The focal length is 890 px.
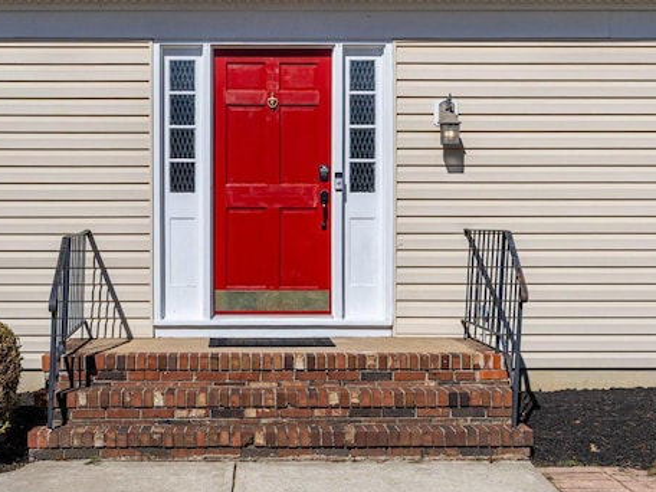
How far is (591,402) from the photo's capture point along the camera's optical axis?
6.47 m

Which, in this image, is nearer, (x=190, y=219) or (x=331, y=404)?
(x=331, y=404)

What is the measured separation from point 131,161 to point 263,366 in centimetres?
196

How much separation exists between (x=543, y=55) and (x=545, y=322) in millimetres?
2003

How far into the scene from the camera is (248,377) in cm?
571

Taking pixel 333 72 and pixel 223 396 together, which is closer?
pixel 223 396

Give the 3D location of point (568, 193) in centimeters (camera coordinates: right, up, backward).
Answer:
(180, 39, -680)

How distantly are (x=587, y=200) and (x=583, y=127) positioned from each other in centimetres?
55

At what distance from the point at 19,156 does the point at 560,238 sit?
4.09 metres

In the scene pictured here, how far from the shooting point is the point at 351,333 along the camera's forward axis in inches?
264

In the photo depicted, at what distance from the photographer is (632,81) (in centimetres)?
682

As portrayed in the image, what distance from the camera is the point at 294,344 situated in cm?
630

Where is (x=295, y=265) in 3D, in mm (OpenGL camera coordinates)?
(-246, -147, -6772)

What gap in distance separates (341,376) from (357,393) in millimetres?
215

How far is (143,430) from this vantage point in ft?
17.4

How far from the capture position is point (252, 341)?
6439mm

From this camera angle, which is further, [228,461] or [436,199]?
[436,199]

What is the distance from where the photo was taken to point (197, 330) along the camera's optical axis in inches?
262

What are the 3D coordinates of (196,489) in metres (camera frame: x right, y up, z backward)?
(-0.71, -1.31, -4.77)

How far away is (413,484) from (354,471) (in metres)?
0.38

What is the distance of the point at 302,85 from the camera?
6.74 m
